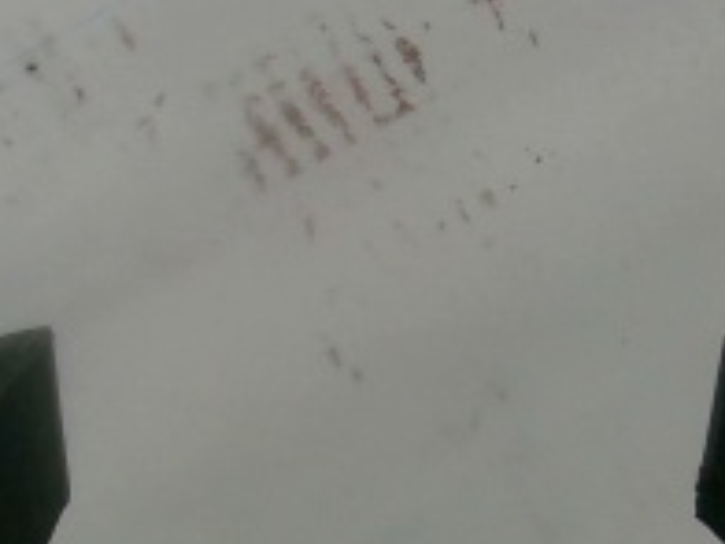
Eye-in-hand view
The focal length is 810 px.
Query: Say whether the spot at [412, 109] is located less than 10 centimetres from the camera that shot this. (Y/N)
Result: N.
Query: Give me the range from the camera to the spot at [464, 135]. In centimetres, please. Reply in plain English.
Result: From the viewpoint of this photo, the spot at [464, 135] is 28.5 centimetres away.
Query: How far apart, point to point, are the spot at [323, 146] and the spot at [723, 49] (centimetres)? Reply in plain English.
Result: Straight-line distance, the spot at [323, 146] to the spot at [723, 49]: 15.0 centimetres.
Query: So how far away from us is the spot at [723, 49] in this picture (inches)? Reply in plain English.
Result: The depth of the spot at [723, 49] is 12.0 inches.
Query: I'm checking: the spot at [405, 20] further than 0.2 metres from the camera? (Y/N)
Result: Y.
